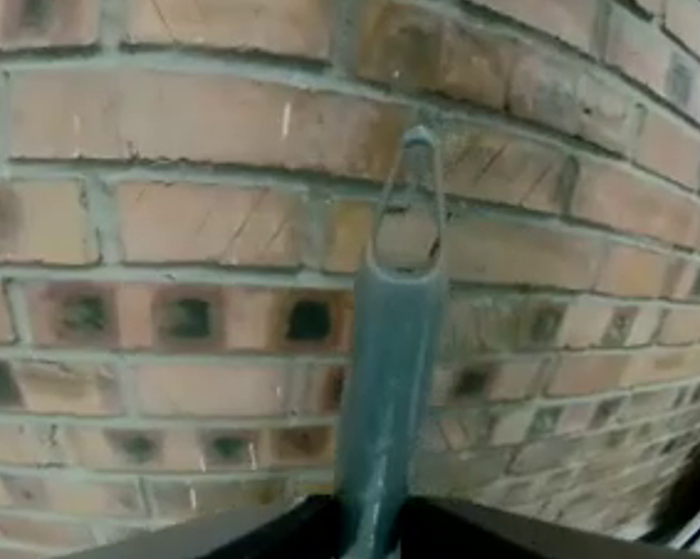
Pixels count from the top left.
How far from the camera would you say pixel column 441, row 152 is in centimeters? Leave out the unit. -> 22.5
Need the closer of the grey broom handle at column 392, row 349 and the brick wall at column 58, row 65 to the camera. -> grey broom handle
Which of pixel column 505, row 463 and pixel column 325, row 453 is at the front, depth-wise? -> pixel column 325, row 453
